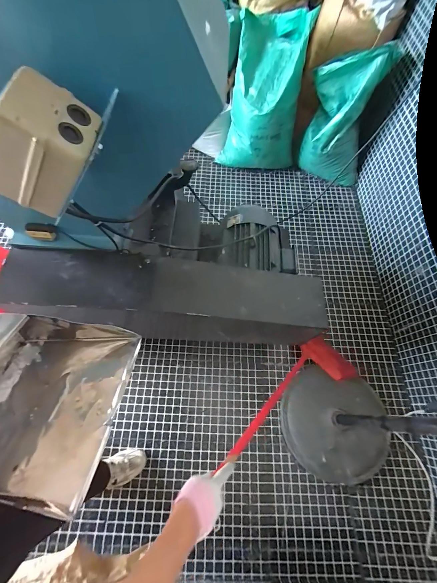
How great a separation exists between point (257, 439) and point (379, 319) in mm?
775

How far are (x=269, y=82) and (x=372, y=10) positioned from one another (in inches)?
19.73

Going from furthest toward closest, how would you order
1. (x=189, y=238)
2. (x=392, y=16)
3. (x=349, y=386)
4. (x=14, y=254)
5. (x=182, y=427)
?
(x=392, y=16) > (x=349, y=386) > (x=189, y=238) > (x=14, y=254) > (x=182, y=427)

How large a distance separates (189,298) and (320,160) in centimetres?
123.2

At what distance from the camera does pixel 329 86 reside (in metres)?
1.19

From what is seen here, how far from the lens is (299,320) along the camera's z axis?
675 millimetres

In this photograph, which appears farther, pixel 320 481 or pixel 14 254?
pixel 320 481

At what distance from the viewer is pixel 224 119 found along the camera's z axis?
1.37 meters

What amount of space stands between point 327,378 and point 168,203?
0.92 metres

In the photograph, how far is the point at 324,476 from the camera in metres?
0.91

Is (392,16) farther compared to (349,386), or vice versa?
(392,16)

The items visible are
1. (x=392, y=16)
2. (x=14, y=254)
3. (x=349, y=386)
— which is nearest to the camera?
(x=14, y=254)

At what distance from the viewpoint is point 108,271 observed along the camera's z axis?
2.074 ft

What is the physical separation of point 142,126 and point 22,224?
15.37 inches

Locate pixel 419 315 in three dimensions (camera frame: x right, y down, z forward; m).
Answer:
(0.810, 0.095, 1.017)

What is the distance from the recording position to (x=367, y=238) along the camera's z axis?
135.1 centimetres

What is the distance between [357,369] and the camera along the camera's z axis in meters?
1.07

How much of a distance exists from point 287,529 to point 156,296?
2.973ft

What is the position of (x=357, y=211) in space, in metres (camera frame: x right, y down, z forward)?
(0.797, -0.459, 1.449)

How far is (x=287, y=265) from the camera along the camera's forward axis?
0.84 metres

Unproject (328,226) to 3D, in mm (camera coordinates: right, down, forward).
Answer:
(614, -359, 1403)

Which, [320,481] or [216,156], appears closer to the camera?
[320,481]

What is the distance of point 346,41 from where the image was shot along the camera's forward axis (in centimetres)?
121.6
